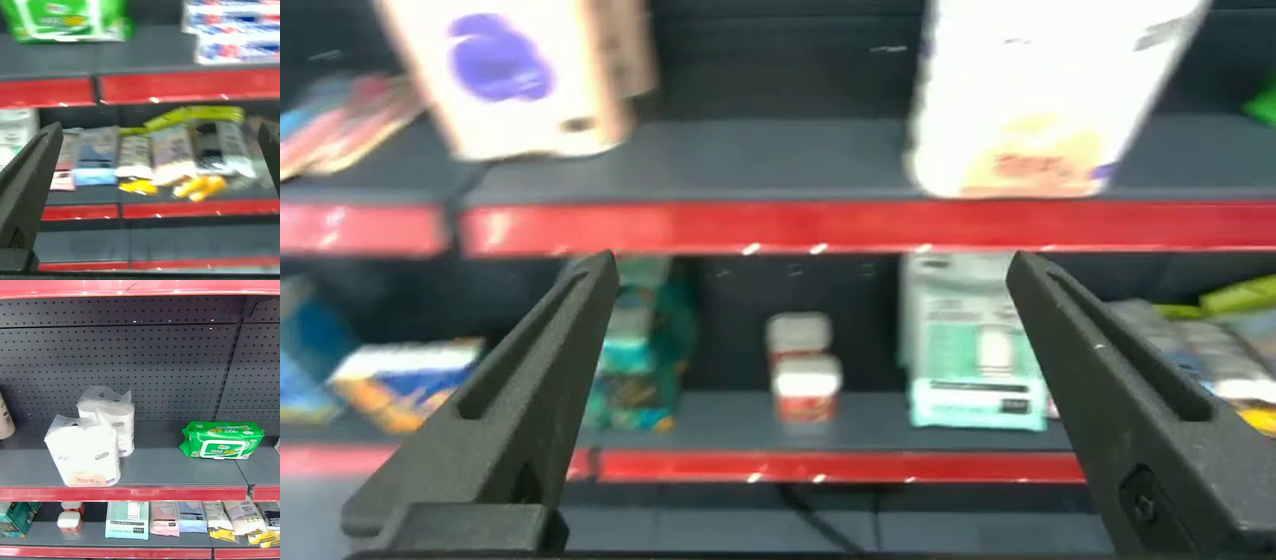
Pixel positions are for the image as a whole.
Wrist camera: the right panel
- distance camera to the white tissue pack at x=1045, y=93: 13.5 in
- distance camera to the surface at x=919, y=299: 27.4 in
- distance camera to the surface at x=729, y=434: 26.7 in
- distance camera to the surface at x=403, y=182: 16.9 in
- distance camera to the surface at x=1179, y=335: 30.5 in
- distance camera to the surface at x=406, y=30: 15.4 in
